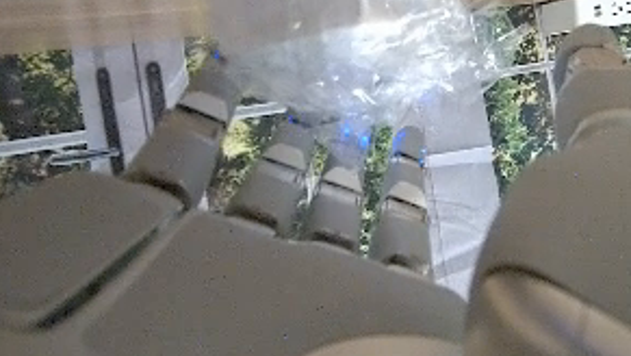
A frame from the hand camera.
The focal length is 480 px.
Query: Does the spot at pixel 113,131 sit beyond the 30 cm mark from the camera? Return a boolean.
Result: true
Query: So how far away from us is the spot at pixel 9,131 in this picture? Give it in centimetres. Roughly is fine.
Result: 52
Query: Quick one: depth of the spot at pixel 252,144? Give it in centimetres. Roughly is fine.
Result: 57
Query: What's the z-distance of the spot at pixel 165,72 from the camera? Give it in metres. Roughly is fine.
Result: 0.54
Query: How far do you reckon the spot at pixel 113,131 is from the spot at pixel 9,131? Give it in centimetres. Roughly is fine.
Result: 9
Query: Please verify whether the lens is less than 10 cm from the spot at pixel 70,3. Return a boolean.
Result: false
